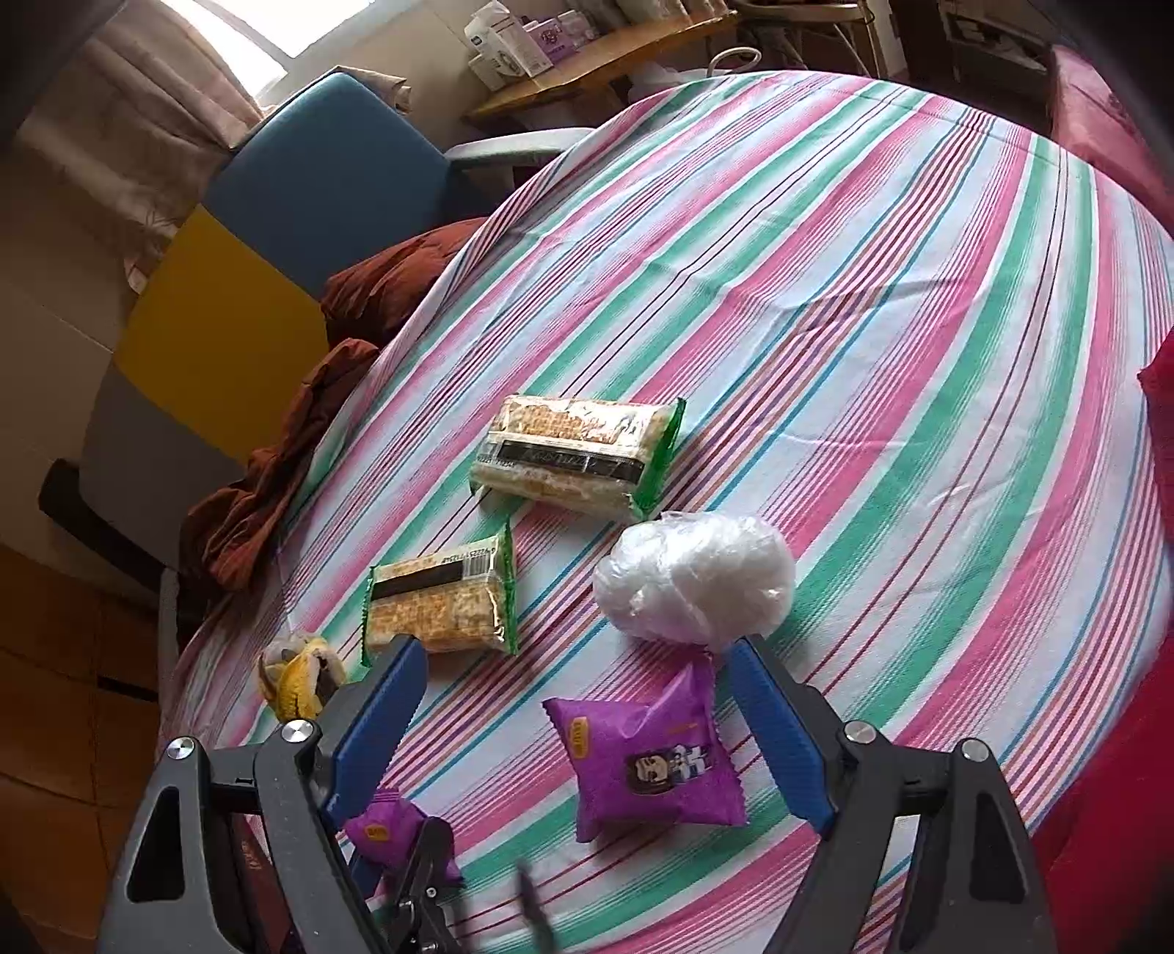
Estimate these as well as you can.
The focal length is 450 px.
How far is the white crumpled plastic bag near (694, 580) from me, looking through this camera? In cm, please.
13 cm.

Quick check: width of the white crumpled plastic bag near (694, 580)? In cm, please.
4 cm.

